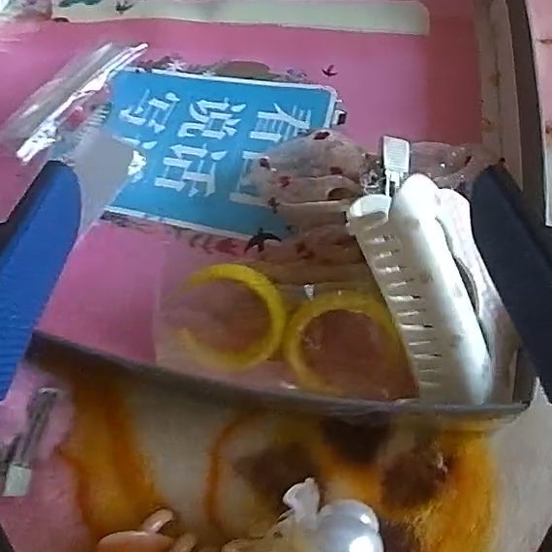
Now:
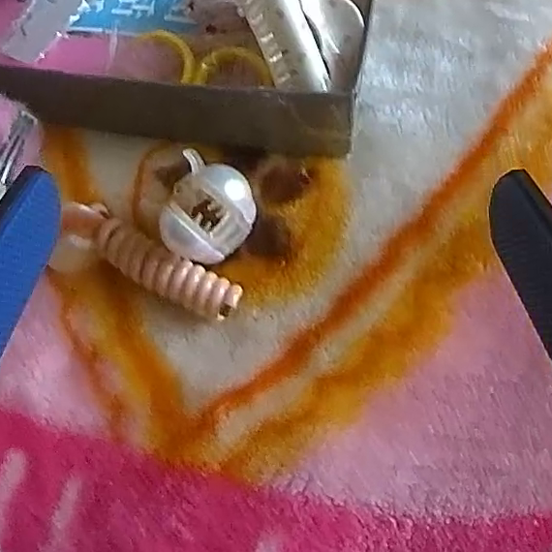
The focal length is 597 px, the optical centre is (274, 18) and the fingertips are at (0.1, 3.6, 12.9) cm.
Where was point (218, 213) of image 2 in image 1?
out of view
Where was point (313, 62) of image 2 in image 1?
[471, 344]
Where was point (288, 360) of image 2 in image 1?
out of view
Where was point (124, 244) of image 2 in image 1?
out of view
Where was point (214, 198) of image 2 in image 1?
out of view
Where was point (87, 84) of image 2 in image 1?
[136, 369]
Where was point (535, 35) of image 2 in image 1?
out of view
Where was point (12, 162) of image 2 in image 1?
[34, 446]
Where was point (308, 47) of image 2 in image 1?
[464, 322]
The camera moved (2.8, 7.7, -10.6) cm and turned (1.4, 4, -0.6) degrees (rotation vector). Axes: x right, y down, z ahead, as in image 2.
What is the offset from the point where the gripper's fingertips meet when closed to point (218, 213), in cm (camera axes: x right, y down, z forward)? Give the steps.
Match in image 1: out of view, so can't triangulate
Depth ≈ 20.5 cm
Right of the camera ≈ -2.0 cm
Down from the camera ≈ 7.0 cm
From the fingertips = (right, down, depth) − fingertips = (-2.0, 7.0, 20.5) − (0.1, 3.6, 12.9) = (-2.1, 3.4, 7.6) cm
Between the fingers? no
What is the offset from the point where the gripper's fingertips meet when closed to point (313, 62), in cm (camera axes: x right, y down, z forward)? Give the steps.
Match in image 1: (471, 344)
Lens distortion: too large to triangulate
Depth ≈ 24.9 cm
Right of the camera = (x − centre x) × depth / focal length = (313 − 274) × 24.9 / 597 = 1.6 cm
Down from the camera = (y − centre y) × depth / focal length = (62 − 18) × 24.9 / 597 = 1.8 cm
From the fingertips = (right, down, depth) − fingertips = (1.6, 1.8, 24.9) − (0.1, 3.6, 12.9) = (1.5, -1.8, 12.0) cm
Between the fingers? no
